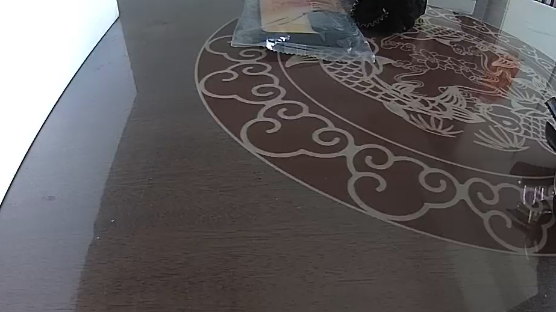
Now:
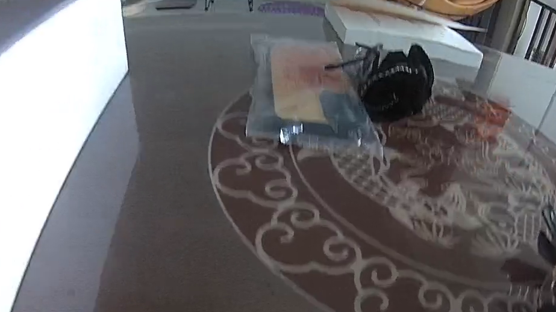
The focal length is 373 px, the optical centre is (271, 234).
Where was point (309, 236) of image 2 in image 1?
[297, 126]
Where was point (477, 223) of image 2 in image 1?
[479, 119]
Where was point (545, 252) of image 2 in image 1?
[554, 144]
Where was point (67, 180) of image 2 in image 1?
[56, 107]
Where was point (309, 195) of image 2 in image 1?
[298, 93]
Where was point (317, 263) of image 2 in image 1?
[306, 149]
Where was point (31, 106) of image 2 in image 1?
[17, 33]
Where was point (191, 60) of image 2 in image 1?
[181, 1]
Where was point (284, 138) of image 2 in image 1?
[271, 46]
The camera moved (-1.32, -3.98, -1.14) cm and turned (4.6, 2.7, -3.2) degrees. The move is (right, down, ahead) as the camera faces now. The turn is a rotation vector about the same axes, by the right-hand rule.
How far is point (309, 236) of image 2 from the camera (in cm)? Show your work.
Same point in image 1: (297, 126)
Lens distortion: small
With the camera's turn undone = (297, 126) rotated by (-4.6, -2.7, 3.2) degrees = (284, 159)
Parallax in y = 159 - 236 = -77 px
Pixels from centre = 159 - 234 = -75 px
Depth = (focal length * move down - pixels from centre * move ahead) / parallax = (373 * (-3.98) - (-75) * (-1.14)) / (-77) = (-1484.54 - 85.5) / (-77) = -1570.04 / (-77) = 20.4 cm
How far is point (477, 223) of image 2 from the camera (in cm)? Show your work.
Same point in image 1: (479, 119)
Lens distortion: too large to triangulate
Depth ~ 21.5 cm
